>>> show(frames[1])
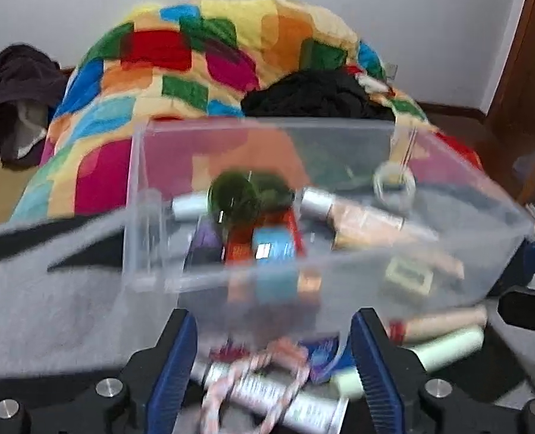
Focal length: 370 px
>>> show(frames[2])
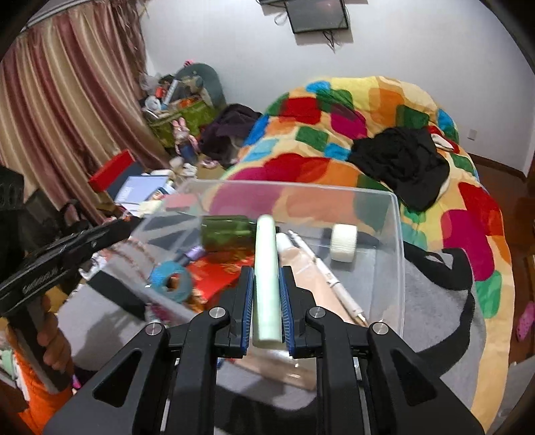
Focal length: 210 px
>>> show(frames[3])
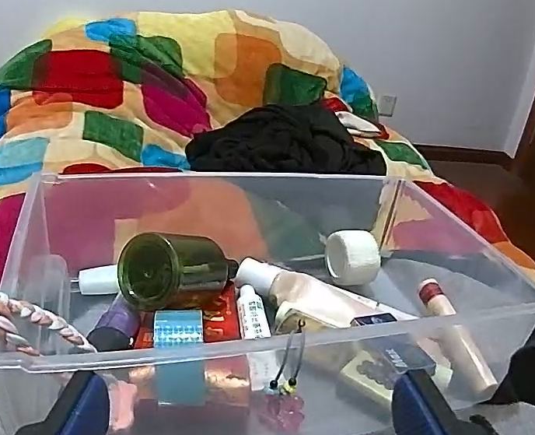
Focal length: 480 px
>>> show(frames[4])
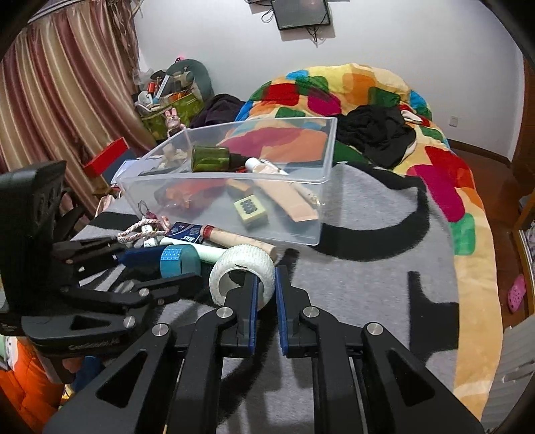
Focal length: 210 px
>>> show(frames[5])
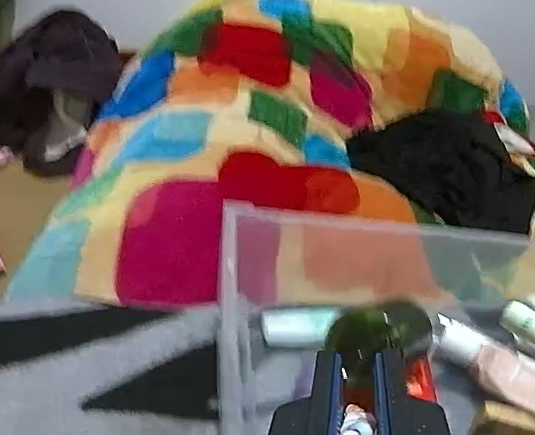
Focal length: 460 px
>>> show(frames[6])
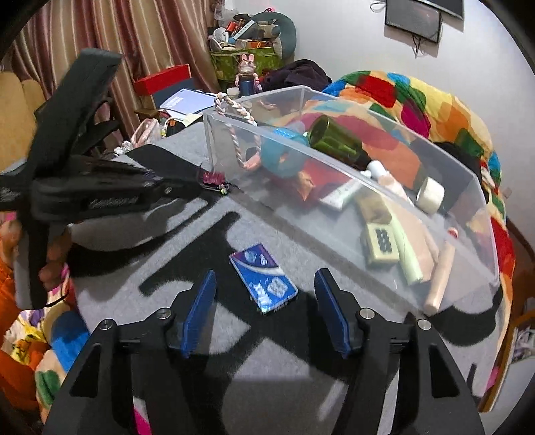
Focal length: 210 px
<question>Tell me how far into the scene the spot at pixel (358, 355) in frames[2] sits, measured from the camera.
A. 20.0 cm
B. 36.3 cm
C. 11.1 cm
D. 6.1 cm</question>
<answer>D</answer>
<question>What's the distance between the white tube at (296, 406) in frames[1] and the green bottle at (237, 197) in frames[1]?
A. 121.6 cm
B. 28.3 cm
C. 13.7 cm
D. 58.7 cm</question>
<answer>C</answer>
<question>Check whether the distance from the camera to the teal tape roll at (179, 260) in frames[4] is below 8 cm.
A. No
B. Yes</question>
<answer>A</answer>
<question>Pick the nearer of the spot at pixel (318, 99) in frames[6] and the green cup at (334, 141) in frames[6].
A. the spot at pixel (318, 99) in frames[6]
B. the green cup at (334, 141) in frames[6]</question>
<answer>B</answer>
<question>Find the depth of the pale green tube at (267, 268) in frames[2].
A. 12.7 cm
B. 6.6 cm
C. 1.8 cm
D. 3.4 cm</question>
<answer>A</answer>
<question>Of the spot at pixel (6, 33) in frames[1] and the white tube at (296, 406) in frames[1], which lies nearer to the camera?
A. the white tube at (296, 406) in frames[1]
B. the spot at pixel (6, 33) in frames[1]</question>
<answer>A</answer>
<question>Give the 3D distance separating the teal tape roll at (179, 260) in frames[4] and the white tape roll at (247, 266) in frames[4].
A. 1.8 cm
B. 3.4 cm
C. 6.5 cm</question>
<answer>C</answer>
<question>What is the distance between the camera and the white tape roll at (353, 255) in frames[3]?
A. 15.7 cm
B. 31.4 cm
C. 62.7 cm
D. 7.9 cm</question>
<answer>B</answer>
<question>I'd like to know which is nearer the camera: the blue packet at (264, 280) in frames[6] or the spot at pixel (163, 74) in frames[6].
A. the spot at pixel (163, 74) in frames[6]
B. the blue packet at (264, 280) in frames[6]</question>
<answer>B</answer>
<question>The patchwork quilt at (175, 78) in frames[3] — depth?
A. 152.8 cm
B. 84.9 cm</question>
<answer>B</answer>
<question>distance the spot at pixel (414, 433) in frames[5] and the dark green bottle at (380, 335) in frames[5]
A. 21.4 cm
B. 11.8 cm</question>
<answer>B</answer>
